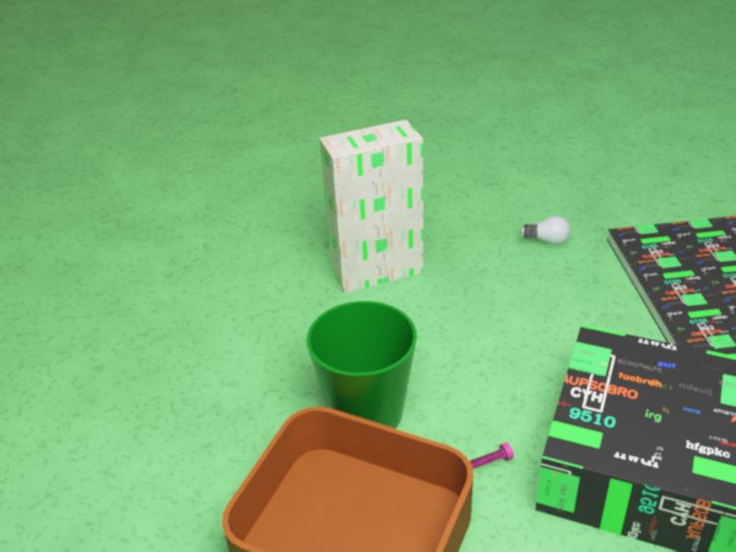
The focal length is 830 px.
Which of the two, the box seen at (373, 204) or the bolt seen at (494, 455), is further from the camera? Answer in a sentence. The box, it's more distant.
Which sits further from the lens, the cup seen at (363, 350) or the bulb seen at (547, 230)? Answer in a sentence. The bulb is further.
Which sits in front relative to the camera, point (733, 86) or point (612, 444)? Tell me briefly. Going with point (612, 444).
